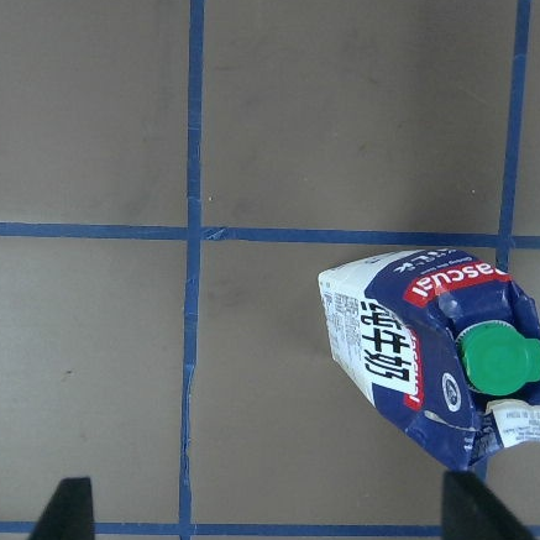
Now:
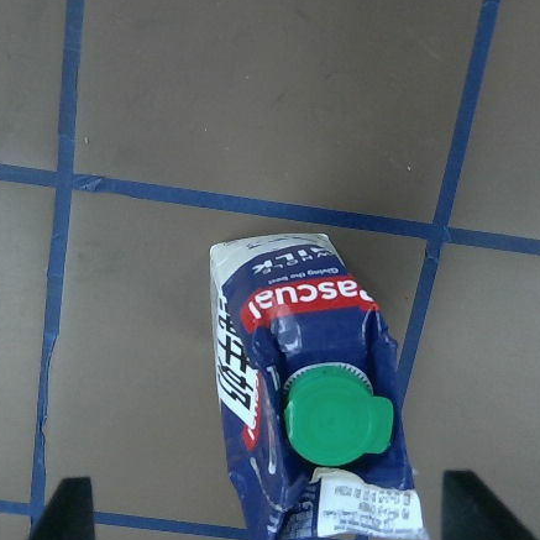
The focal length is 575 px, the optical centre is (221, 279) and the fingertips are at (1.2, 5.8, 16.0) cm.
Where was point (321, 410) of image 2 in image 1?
[489, 354]
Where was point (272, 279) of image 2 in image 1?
[422, 271]
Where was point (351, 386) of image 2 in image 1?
[508, 333]
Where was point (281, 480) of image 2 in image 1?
[469, 409]
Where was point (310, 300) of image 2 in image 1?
[460, 280]
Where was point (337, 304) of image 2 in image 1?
[481, 280]
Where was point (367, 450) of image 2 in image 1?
[528, 379]
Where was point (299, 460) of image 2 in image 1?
[480, 394]
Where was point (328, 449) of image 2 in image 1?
[499, 383]
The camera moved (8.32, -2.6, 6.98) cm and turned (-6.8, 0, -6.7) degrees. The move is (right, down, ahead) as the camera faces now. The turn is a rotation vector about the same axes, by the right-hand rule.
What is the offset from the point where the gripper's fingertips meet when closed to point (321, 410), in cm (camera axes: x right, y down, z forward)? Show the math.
Same point in image 1: (489, 354)
Lens distortion: small
With the camera's turn undone = (489, 354) rotated by (6.8, 0, 6.7) degrees = (479, 316)
Disparity in x = 479 - 321 = 158 px
Pixels from centre = 479 - 221 = 258 px
Depth = (focal length * move right - pixels from centre * move ahead) / disparity = (575 * 8.32 - 258 * 6.98) / 158 = (4784 - 1800.84) / 158 = 2983.16 / 158 = 18.9 cm
Right of the camera = (x - centre x) * depth / focal length = (321 - 221) * 18.9 / 575 = 3.3 cm
Down from the camera = (y - centre y) * depth / focal length = (410 - 279) * 18.9 / 575 = 4.3 cm
From the fingertips = (right, down, depth) - fingertips = (3.3, 4.3, 18.9) - (1.2, 5.8, 16.0) = (2.1, -1.5, 2.9) cm
Would closing now pinch that exact spot? no
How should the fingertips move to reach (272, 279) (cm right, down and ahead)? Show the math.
Same point in image 1: (422, 271)
Lens distortion: small
With the camera's turn undone = (422, 271) rotated by (6.8, 0, 6.7) degrees = (427, 226)
Disparity in x = 427 - 272 = 155 px
Pixels from centre = 427 - 221 = 206 px
Depth = (focal length * move right - pixels from centre * move ahead) / disparity = (575 * 8.32 - 206 * 6.98) / 155 = (4784 - 1437.88) / 155 = 3346.12 / 155 = 21.6 cm
Right of the camera = (x - centre x) * depth / focal length = (272 - 221) * 21.6 / 575 = 1.9 cm
Down from the camera = (y - centre y) * depth / focal length = (279 - 279) * 21.6 / 575 = 0.0 cm
From the fingertips = (right, down, depth) - fingertips = (1.9, 0.0, 21.6) - (1.2, 5.8, 16.0) = (0.7, -5.8, 5.6) cm
Would closing now pinch that exact spot? no
